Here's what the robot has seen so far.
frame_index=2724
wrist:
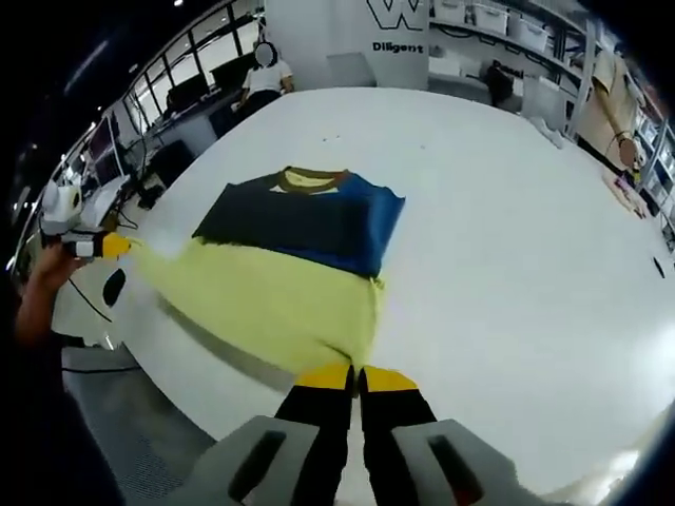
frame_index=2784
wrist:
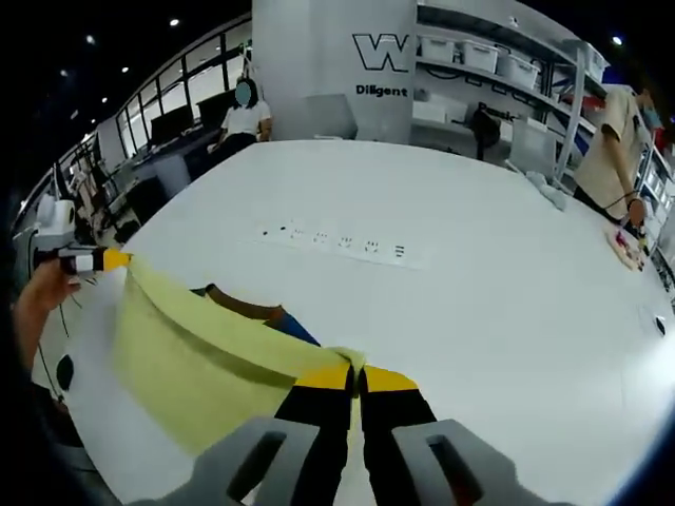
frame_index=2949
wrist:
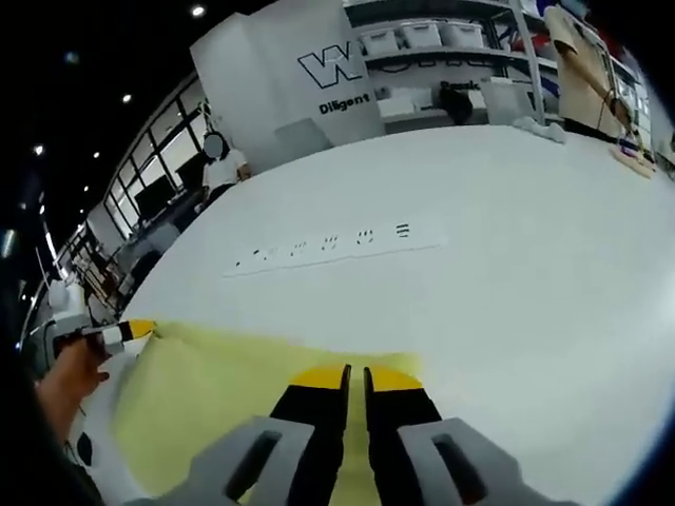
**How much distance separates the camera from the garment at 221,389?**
14.4 cm

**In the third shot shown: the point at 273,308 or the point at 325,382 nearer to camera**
The point at 325,382

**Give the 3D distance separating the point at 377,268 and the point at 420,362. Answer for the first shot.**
11.7 cm

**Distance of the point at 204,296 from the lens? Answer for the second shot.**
26.3 cm

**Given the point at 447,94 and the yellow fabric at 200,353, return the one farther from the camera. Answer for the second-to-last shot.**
The point at 447,94

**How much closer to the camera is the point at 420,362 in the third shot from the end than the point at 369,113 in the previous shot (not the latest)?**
174.6 cm

